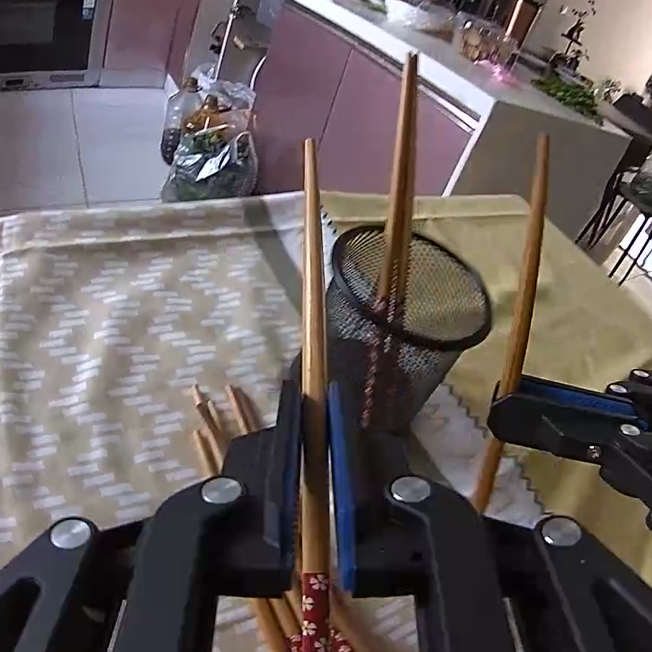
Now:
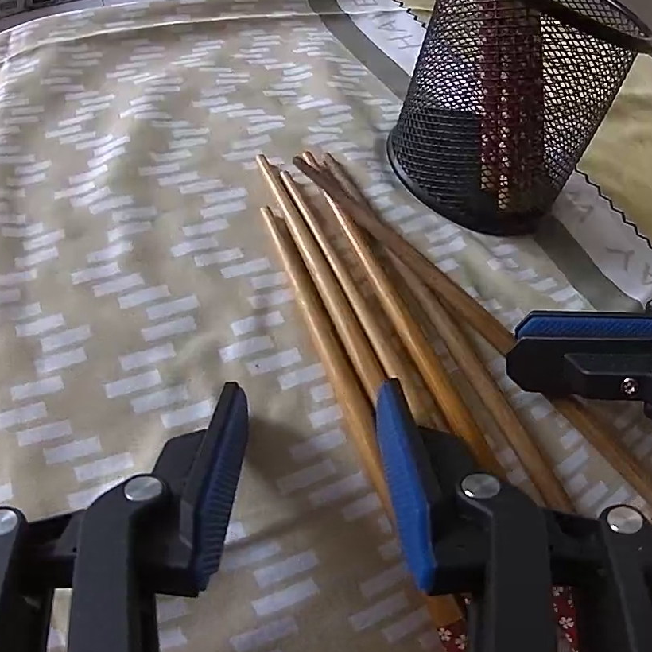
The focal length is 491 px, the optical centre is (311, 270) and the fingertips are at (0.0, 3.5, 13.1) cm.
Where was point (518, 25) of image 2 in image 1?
[374, 338]
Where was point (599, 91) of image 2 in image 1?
[434, 372]
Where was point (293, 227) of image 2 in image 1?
[213, 446]
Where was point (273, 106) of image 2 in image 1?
[207, 336]
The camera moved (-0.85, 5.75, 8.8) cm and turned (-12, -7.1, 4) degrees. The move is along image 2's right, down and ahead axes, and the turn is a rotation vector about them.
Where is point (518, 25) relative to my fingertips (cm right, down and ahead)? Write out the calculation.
Match in image 1: (374, 338)
Lens distortion: too large to triangulate
Depth: about 13.1 cm
Right of the camera: about 6.5 cm
Down from the camera: about -7.7 cm
From the fingertips = (right, down, depth) - fingertips = (6.5, -7.7, 13.1) - (0.0, 3.5, 13.1) = (6.5, -11.2, 0.0) cm
Between the fingers? no
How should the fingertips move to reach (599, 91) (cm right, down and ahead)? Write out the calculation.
Match in image 1: (434, 372)
Lens distortion: too large to triangulate
Depth: about 14.0 cm
Right of the camera: about 9.9 cm
Down from the camera: about -6.2 cm
From the fingertips = (right, down, depth) - fingertips = (9.9, -6.2, 14.0) - (0.0, 3.5, 13.1) = (9.9, -9.7, 0.9) cm
Between the fingers? no
